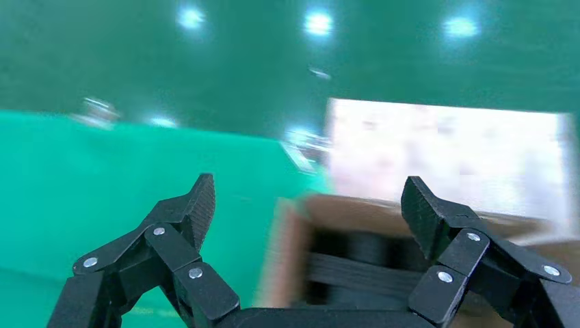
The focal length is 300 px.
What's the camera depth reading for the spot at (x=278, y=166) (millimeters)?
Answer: 549 millimetres.
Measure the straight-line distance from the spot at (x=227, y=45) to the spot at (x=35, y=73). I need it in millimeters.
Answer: 519 millimetres.
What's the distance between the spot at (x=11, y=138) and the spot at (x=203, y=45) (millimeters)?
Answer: 489 millimetres.
